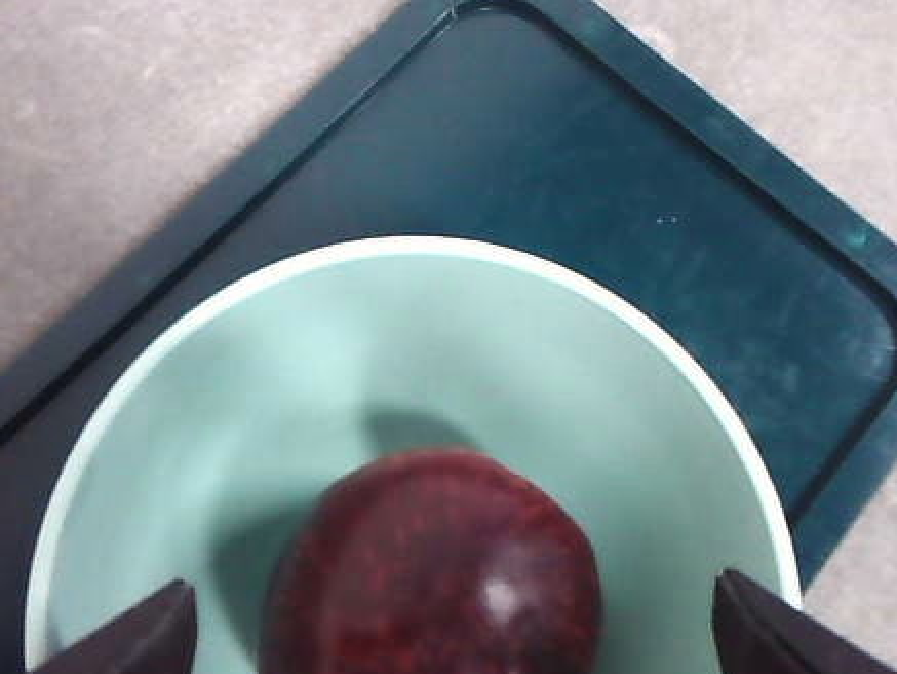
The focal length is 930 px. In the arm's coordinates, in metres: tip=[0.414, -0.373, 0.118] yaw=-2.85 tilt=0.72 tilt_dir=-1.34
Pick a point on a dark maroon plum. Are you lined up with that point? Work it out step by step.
Dark maroon plum: at (434, 633)
Spot straight below the gripper: (456, 624)
Error right in the picture: about -0.004 m
Error up in the picture: about -0.002 m
Picture right, in the arm's axes = (cos(yaw), sin(yaw)) = (cos(-2.85), sin(-2.85)) = (-0.958, -0.287)
Picture up, in the arm's axes = (-sin(yaw), cos(yaw)) = (0.287, -0.958)
Move = error right * picture right + error up * picture up = -0.004 * (-0.958, -0.287) + (-0.002) * (0.287, -0.958) = (0.003, 0.003) m
Goal = tip + move = (0.414, -0.373) + (0.003, 0.003) = (0.417, -0.370) m
Length of the move = sqrt(0.003^2 + 0.003^2) = 0.004 m
Lined up (within 0.02 m)? 0.004 < 0.02, so yes
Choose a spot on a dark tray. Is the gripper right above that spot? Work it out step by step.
Dark tray: at (649, 171)
Spot straight below the gripper: (456, 624)
Error right in the picture: about 0.052 m
Error up in the picture: about 0.119 m
Picture right, in the arm's axes = (cos(yaw), sin(yaw)) = (cos(-2.85), sin(-2.85)) = (-0.958, -0.287)
Picture up, in the arm's axes = (-sin(yaw), cos(yaw)) = (0.287, -0.958)
Move = error right * picture right + error up * picture up = 0.052 * (-0.958, -0.287) + 0.119 * (0.287, -0.958) = (-0.016, -0.129) m
Goal = tip + move = (0.414, -0.373) + (-0.016, -0.129) = (0.398, -0.502) m
Length of the move = sqrt((-0.016)^2 + (-0.129)^2) = 0.130 m
Lined up (within 0.02 m)? 0.130 >= 0.02, so no
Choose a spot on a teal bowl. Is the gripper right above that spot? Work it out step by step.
Teal bowl: at (200, 418)
Spot straight below the gripper: (456, 624)
Error right in the picture: about -0.050 m
Error up in the picture: about 0.041 m
Picture right, in the arm's axes = (cos(yaw), sin(yaw)) = (cos(-2.85), sin(-2.85)) = (-0.958, -0.287)
Picture up, in the arm's axes = (-sin(yaw), cos(yaw)) = (0.287, -0.958)
Move = error right * picture right + error up * picture up = -0.050 * (-0.958, -0.287) + 0.041 * (0.287, -0.958) = (0.060, -0.025) m
Goal = tip + move = (0.414, -0.373) + (0.060, -0.025) = (0.474, -0.398) m
Length of the move = sqrt(0.060^2 + (-0.025)^2) = 0.065 m
Lined up (within 0.02 m)? 0.065 >= 0.02, so no
